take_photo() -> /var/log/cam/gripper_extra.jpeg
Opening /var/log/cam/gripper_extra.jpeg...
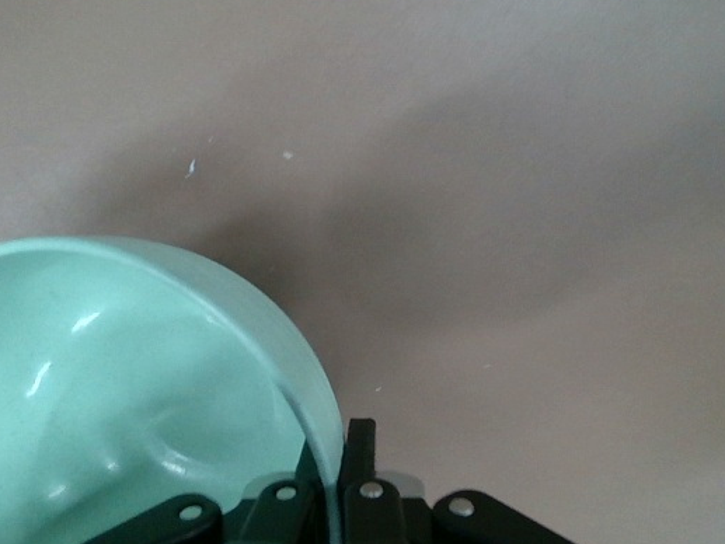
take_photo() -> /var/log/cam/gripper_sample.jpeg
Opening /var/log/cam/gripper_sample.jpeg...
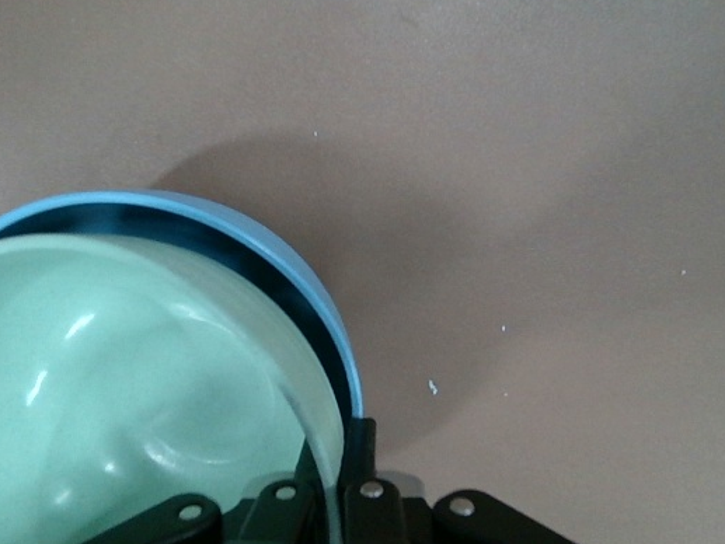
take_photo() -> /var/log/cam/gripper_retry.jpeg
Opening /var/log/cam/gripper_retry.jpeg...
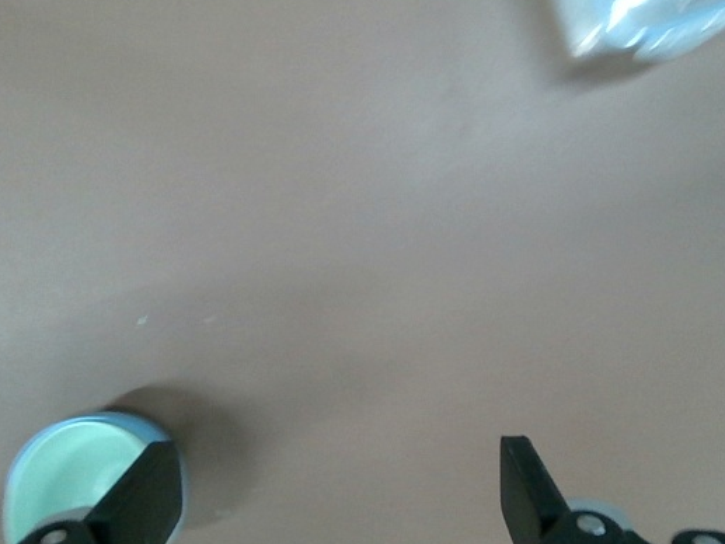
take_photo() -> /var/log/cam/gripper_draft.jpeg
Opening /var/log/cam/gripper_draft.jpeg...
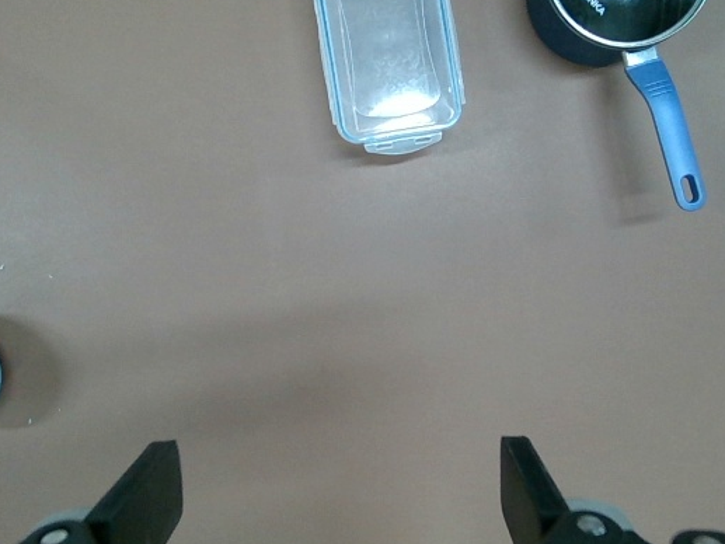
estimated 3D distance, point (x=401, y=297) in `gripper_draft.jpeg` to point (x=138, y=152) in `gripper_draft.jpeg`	0.352 metres
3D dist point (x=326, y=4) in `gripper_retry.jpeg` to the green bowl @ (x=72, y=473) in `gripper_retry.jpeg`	0.440 metres
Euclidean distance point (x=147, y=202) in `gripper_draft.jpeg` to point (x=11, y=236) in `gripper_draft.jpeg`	0.167 metres
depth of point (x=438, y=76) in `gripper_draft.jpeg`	0.561 metres
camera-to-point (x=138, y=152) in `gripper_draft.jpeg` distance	0.632 metres
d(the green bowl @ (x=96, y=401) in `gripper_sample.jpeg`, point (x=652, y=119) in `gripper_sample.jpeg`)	0.220 metres
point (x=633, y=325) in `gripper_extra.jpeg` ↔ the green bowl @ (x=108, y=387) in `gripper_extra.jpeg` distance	0.281 metres
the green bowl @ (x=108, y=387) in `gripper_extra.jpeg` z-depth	0.192 metres
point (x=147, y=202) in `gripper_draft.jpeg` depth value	0.638 metres
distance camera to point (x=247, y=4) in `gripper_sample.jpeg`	0.176 metres
